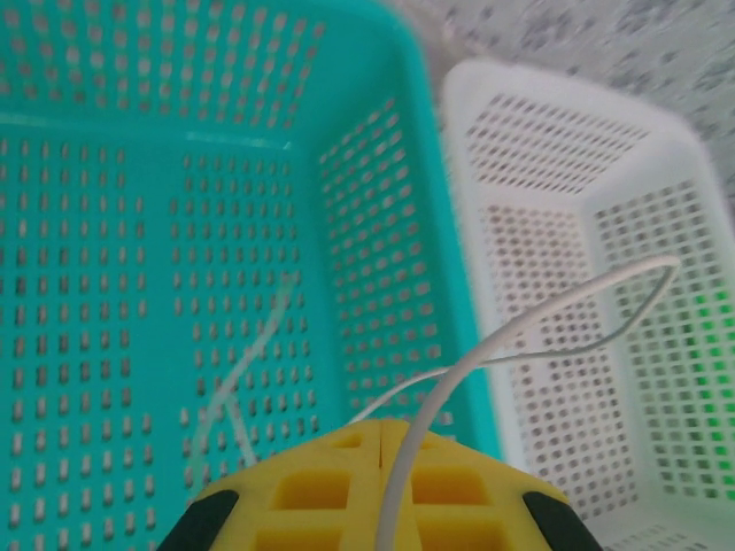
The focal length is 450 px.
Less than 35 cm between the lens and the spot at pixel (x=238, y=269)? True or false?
true
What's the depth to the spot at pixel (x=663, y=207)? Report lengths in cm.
37.8 cm
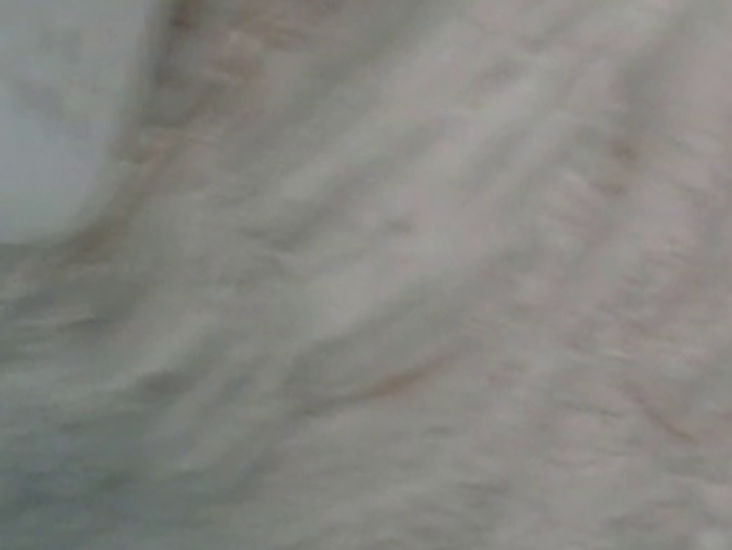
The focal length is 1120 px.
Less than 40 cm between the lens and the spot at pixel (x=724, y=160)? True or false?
true
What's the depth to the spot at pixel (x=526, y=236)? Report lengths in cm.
22.0 cm
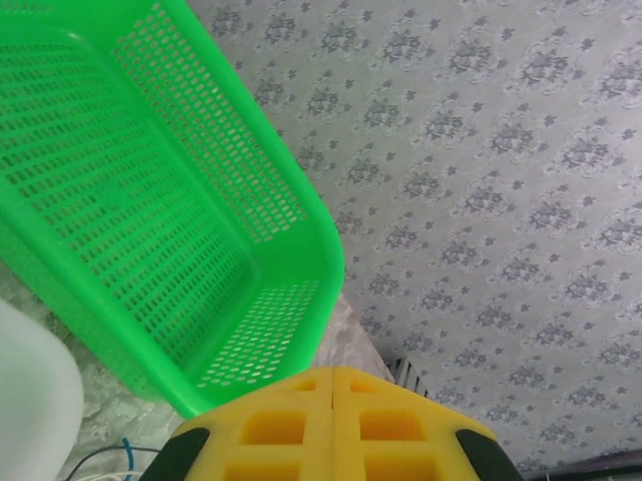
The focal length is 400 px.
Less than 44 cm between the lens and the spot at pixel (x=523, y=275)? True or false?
false
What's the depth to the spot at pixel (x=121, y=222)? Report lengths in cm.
32.4 cm
